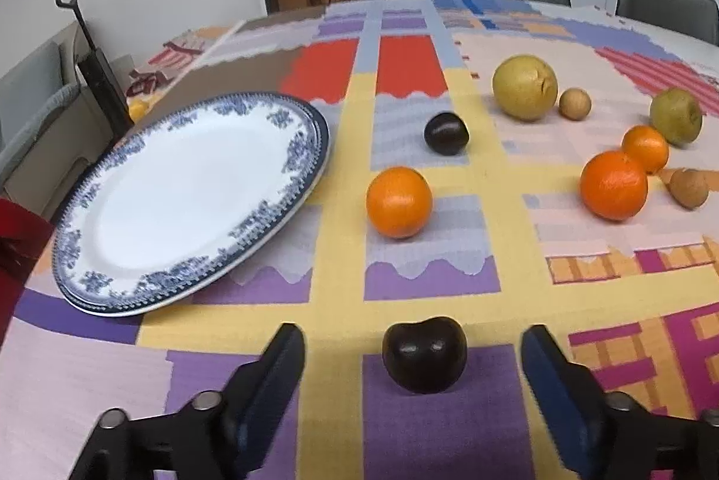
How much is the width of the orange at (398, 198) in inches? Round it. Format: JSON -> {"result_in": 1}
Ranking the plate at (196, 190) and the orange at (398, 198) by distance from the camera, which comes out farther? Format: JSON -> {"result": "plate"}
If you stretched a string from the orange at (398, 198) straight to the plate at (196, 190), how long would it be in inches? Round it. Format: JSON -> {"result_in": 5}
